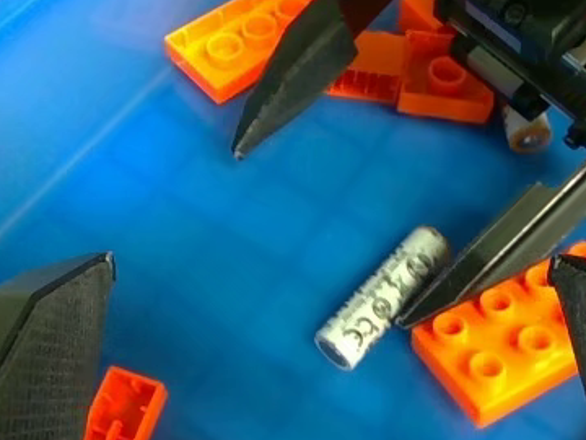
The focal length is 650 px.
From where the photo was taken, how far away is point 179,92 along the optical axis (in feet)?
0.75

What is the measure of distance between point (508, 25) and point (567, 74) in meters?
0.03

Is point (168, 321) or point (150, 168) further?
point (150, 168)

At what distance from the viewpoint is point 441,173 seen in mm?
214

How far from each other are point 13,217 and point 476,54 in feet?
0.50

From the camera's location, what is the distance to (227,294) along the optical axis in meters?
0.19

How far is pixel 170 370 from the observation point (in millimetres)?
180

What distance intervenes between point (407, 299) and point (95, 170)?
0.11m

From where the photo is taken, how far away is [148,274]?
19.5 cm

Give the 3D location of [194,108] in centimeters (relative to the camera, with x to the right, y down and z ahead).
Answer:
(-3.5, -3.9, 22.5)

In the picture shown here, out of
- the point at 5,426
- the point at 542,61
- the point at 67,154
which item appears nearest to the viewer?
the point at 5,426

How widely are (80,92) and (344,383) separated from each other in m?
0.12

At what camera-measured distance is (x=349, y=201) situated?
20.9 cm

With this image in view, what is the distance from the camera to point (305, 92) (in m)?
0.20

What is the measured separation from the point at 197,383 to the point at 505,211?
9.5 centimetres

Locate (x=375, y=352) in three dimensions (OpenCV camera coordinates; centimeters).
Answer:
(2.3, 3.8, 18.4)

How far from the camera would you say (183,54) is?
8.72 inches

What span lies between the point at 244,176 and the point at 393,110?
5.8 centimetres

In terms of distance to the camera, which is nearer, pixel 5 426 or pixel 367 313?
pixel 5 426

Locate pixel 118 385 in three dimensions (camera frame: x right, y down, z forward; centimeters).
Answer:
(-4.6, 4.4, 16.8)

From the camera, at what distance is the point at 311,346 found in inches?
7.26

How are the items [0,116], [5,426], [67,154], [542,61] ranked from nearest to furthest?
[5,426] → [542,61] → [0,116] → [67,154]

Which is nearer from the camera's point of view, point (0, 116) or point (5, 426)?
point (5, 426)
